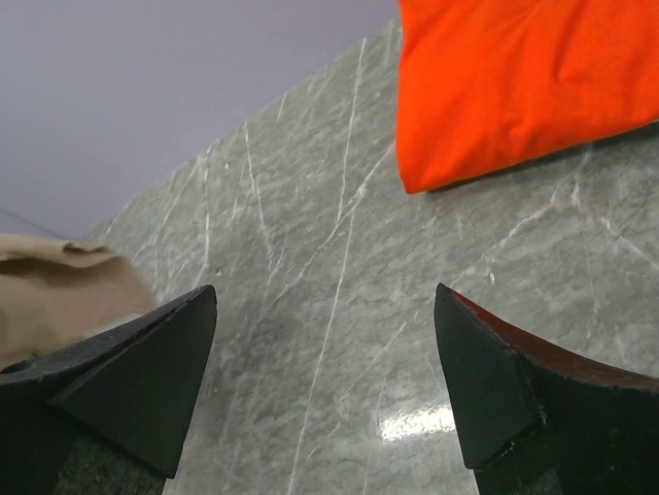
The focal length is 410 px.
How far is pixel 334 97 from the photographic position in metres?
0.569

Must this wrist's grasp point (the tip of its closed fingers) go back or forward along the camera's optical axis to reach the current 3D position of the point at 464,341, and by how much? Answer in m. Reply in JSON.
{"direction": "back", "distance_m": 0.037}

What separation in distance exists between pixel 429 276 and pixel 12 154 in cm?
79.5

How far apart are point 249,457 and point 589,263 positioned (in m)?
0.350

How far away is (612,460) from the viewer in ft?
0.184

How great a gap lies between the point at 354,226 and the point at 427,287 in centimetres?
11.8

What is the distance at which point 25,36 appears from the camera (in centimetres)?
56.2

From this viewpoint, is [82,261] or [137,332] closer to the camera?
[137,332]

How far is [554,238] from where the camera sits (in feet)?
1.035

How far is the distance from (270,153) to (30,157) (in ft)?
1.605

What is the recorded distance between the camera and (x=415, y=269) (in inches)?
14.81

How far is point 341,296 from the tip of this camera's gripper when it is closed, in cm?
26.7

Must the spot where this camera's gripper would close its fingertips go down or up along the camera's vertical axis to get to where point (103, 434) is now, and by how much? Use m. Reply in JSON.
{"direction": "down", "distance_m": 0.019}

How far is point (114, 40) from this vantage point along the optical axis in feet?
1.880

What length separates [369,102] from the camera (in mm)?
518

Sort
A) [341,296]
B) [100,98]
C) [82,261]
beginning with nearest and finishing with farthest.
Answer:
[82,261]
[341,296]
[100,98]

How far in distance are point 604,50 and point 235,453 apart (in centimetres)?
46.5

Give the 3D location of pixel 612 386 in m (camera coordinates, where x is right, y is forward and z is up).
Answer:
(0.039, 0.057, -0.020)

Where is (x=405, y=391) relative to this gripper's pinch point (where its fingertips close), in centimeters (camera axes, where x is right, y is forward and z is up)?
(6.1, 18.5, -10.2)

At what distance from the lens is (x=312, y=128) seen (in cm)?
56.8

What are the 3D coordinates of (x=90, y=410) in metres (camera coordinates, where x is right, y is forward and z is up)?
(-0.046, 0.075, -0.031)

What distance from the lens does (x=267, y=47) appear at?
0.595 m

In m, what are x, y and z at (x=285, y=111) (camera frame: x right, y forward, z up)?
(-0.082, 0.629, 0.209)

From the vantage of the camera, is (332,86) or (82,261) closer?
(82,261)

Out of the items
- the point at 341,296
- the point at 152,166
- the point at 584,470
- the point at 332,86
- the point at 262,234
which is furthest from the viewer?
the point at 152,166

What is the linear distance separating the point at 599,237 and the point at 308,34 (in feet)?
1.564

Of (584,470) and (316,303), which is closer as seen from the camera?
(584,470)
